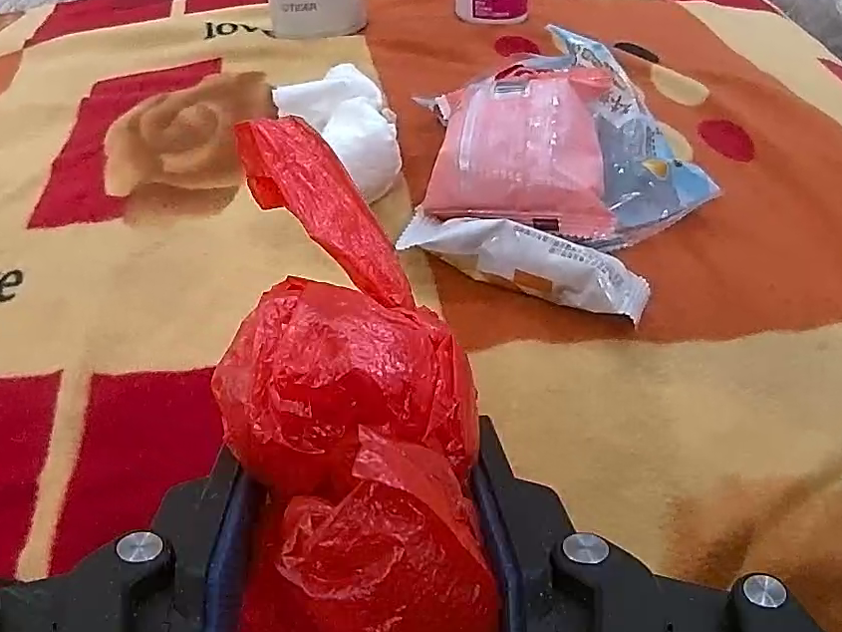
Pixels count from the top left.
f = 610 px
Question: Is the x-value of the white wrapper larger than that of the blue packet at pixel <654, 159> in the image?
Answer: no

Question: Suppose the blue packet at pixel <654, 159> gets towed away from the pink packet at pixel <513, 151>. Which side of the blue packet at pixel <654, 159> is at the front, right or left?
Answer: right

